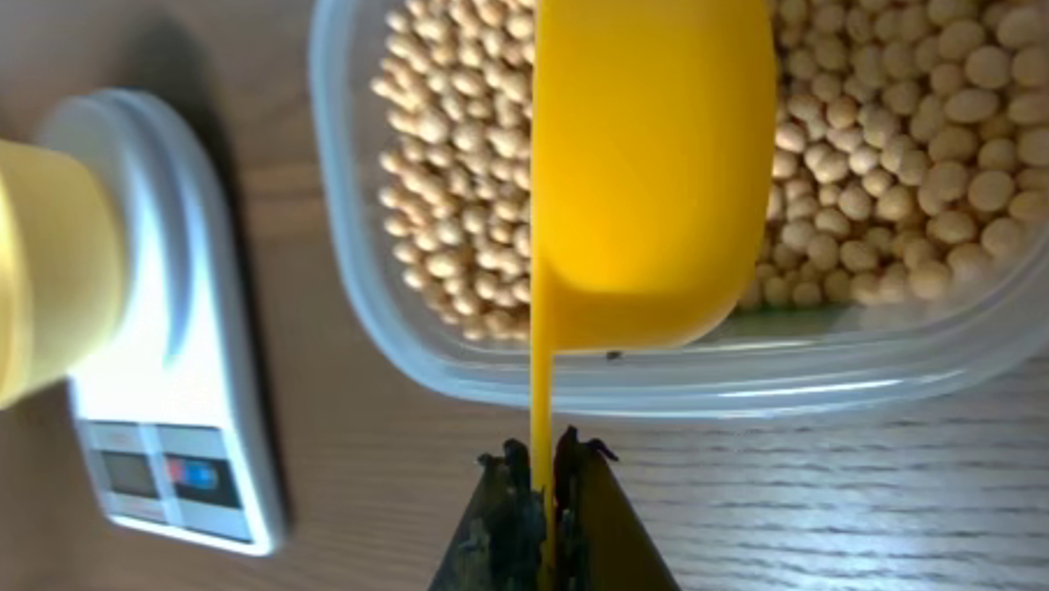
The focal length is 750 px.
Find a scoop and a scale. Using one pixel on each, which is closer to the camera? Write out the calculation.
Scoop: at (654, 91), depth ≈ 9.3 cm
Scale: at (165, 392), depth ≈ 34.9 cm
Comparison: 9.3 < 34.9
Closer to the camera: scoop
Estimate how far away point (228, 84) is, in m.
0.336
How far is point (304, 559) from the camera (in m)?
0.334
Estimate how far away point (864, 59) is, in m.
0.140
